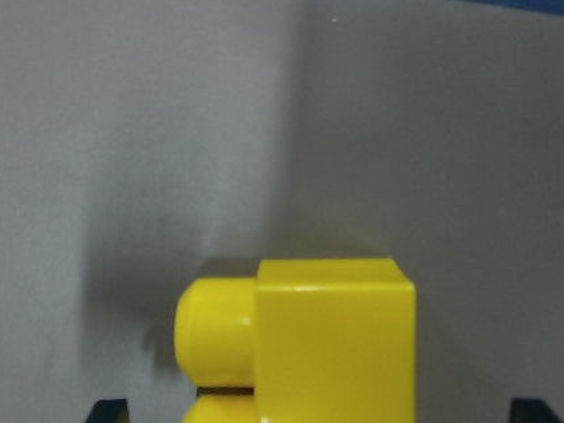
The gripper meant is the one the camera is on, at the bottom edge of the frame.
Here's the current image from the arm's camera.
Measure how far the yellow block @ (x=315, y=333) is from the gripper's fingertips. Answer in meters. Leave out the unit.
0.027
